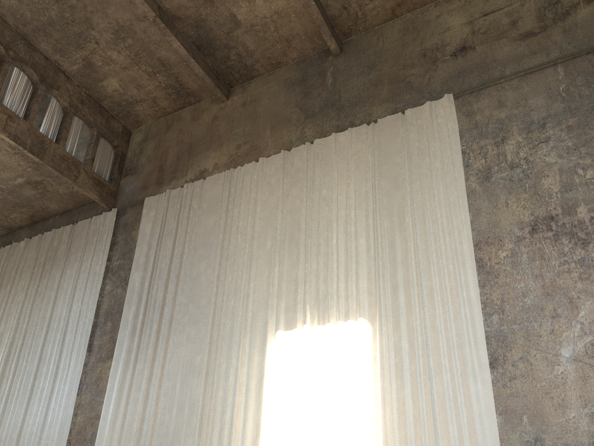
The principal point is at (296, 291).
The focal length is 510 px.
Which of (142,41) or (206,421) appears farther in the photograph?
(142,41)

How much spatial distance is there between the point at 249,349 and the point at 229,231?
9.38 ft

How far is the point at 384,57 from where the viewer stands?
11.0 metres

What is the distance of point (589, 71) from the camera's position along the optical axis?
8.54 metres

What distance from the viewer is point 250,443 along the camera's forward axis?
8.62 metres

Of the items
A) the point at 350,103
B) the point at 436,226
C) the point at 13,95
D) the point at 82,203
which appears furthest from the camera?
the point at 82,203

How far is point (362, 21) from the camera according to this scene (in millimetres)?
11436

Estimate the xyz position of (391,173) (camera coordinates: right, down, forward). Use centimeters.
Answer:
(176, -220, 947)

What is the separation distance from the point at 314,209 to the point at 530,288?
4.30m

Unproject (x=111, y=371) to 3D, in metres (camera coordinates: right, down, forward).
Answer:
(-4.00, 1.72, 10.96)

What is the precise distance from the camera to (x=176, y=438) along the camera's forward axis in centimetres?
941

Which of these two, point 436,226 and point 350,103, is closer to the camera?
point 436,226

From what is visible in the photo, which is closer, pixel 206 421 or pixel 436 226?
pixel 436 226

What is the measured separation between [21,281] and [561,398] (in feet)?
44.4

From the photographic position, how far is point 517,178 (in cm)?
840

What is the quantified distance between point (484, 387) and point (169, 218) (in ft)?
26.7

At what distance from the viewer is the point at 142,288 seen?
11618 mm

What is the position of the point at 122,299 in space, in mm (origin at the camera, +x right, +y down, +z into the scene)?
(-4110, 173, 12019)

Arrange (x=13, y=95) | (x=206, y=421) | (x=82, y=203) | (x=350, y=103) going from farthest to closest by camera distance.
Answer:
1. (x=82, y=203)
2. (x=13, y=95)
3. (x=350, y=103)
4. (x=206, y=421)

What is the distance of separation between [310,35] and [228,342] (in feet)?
24.2

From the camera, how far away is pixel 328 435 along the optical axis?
26.2 feet

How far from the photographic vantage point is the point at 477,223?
842 cm

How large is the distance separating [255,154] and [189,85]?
3193 mm
